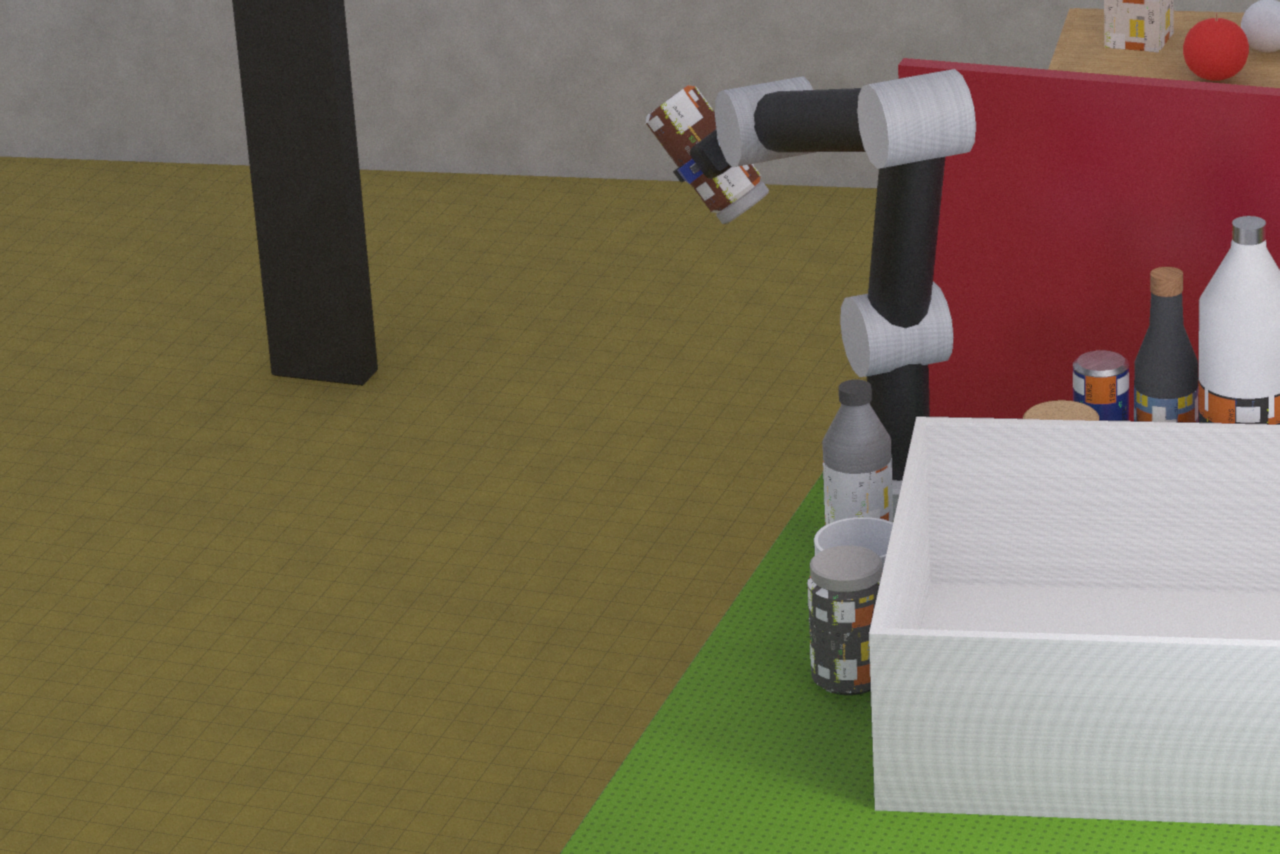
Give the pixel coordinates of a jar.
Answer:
(842, 617)

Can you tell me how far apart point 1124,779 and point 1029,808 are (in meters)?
0.085

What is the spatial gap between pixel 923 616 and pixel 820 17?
3.066 meters

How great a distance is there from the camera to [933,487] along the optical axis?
3.671 m

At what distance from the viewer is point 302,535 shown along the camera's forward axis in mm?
5711

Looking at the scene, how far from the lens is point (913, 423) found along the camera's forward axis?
3.811 metres

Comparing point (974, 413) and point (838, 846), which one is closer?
point (838, 846)

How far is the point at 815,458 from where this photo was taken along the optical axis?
5840mm

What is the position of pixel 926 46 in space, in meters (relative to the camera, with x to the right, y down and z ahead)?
(0.469, -0.623, 6.586)

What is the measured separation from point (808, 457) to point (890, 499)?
212.1 cm

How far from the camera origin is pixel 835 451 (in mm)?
3689

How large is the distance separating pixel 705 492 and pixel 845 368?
0.444 metres

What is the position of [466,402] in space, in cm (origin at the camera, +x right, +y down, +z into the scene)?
(-26.2, -3.7, 606.9)

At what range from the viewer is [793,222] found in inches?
260.22

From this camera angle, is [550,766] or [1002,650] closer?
[1002,650]

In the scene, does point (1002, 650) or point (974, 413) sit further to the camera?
point (974, 413)

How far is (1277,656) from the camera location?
3249 mm

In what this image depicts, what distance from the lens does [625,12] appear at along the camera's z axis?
6.675 metres
